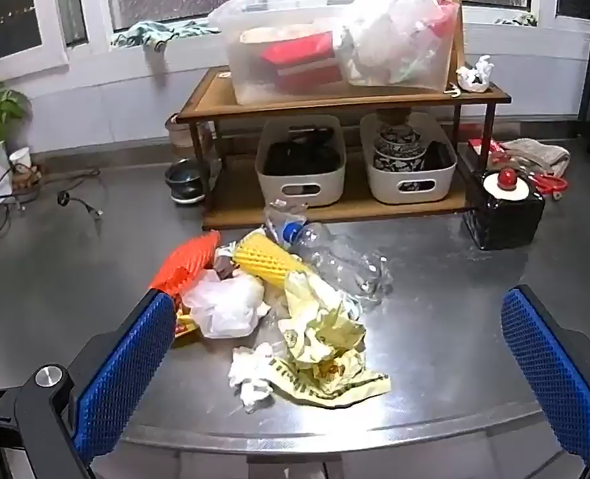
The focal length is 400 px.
- Distance of the surface at (282,180) relative to the crumpled yellow bag seen at (327,349)? Answer in centimeters. Just the number.
= 29.9
- The wooden shelf seen at (337,99) — depth? Answer in centimeters. Just the number.
= 50.3
- The crumpled yellow bag seen at (327,349) or the surface at (443,282): which one is nearer the camera?
= crumpled yellow bag seen at (327,349)
